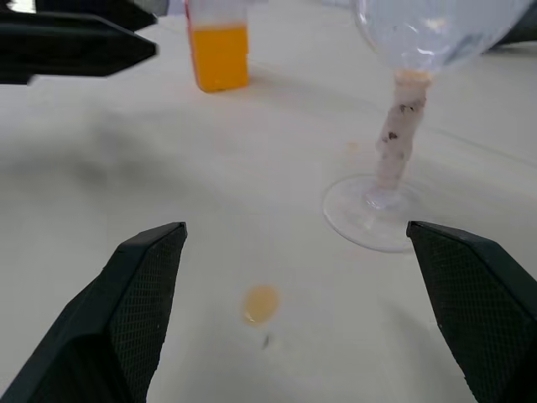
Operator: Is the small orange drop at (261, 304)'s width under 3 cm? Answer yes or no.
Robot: yes
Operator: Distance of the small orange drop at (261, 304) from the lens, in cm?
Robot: Its depth is about 15.9 cm.
